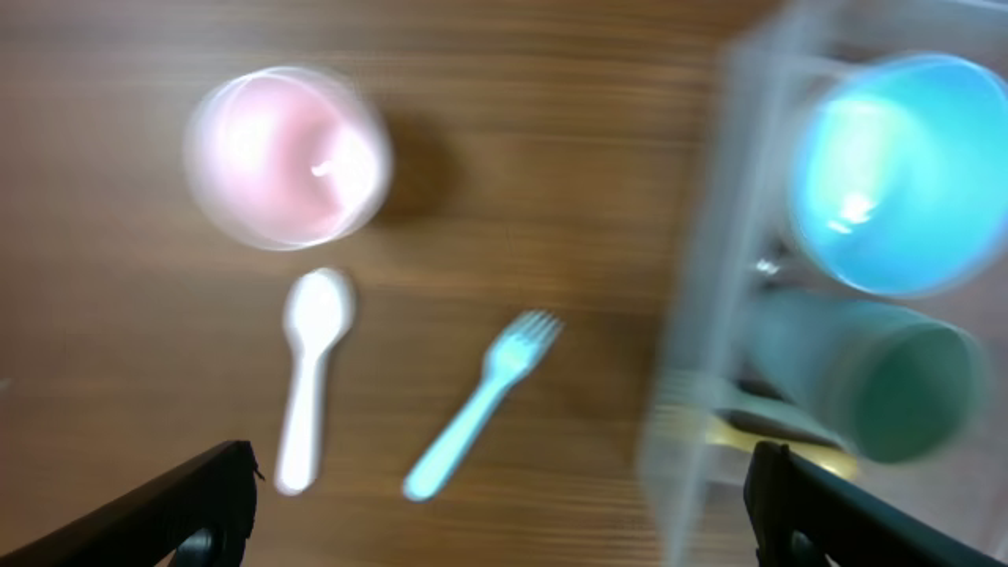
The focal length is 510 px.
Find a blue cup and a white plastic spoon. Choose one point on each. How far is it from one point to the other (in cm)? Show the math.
Blue cup: at (898, 197), depth ≈ 30.3 cm
White plastic spoon: at (320, 300), depth ≈ 31.7 cm
Gap across the image ≈ 35.6 cm
Depth gap = 31.7 - 30.3 = 1.4 cm
Straight-line distance = sqrt(gap across the image^2 + depth gap^2) = sqrt(35.6^2 + 1.4^2) = 35.6 cm
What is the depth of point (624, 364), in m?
0.342
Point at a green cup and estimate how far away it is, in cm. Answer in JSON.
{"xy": [876, 367], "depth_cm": 24.0}
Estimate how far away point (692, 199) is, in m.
0.319
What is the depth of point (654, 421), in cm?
35.2
